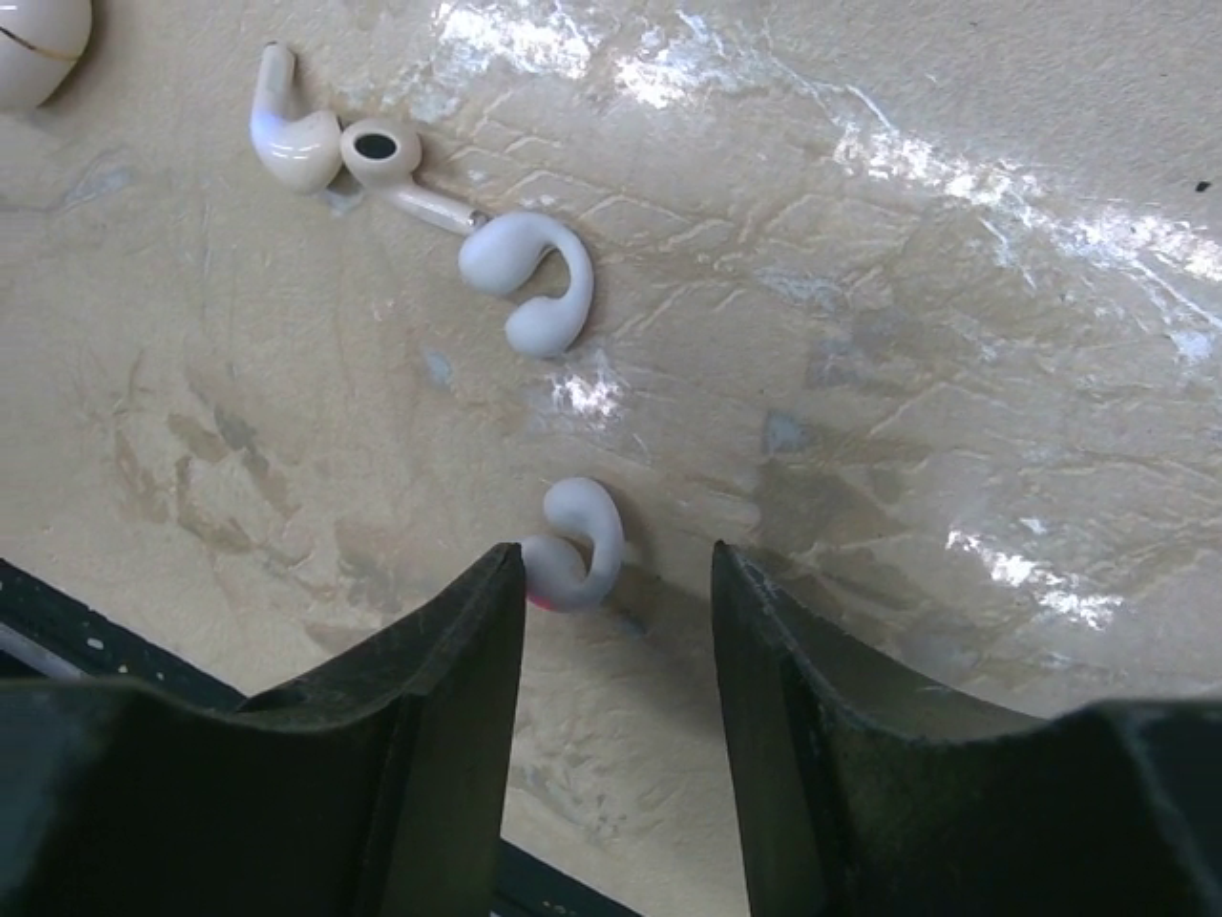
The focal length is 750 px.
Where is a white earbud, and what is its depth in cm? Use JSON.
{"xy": [298, 151], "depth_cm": 14.9}
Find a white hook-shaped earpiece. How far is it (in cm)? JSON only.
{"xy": [579, 507], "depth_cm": 15.8}
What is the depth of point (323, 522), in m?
0.184
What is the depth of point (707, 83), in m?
0.134
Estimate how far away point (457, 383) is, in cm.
16.4
